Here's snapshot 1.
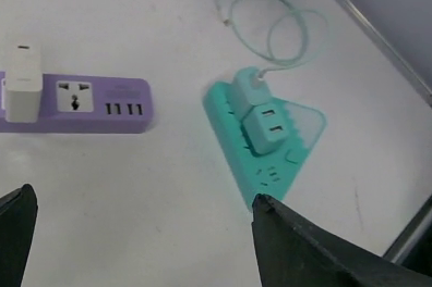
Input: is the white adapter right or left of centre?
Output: left
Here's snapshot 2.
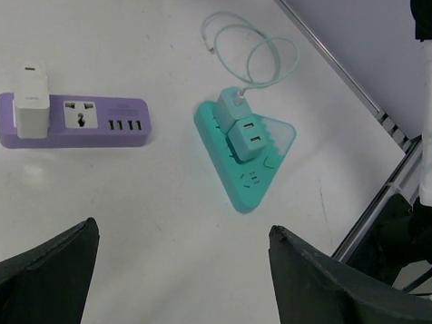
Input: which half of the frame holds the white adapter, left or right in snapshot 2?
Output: left
